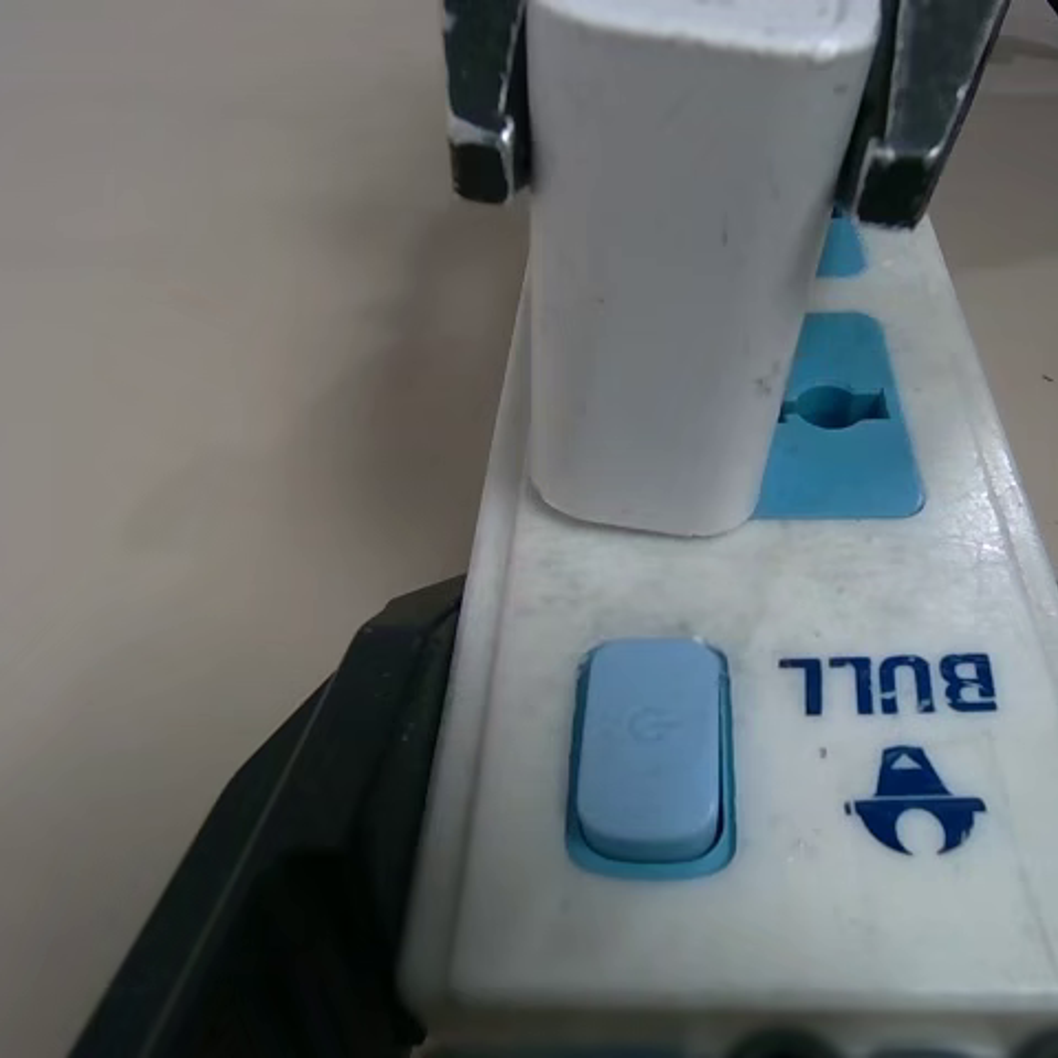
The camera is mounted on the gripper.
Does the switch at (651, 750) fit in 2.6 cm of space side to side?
yep
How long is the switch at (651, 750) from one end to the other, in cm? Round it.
around 2 cm
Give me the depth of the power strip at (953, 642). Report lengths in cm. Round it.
Its depth is about 8 cm.
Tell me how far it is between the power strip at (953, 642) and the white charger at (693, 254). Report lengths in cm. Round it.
Approximately 4 cm.
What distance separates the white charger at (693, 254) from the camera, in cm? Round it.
It's about 6 cm away.
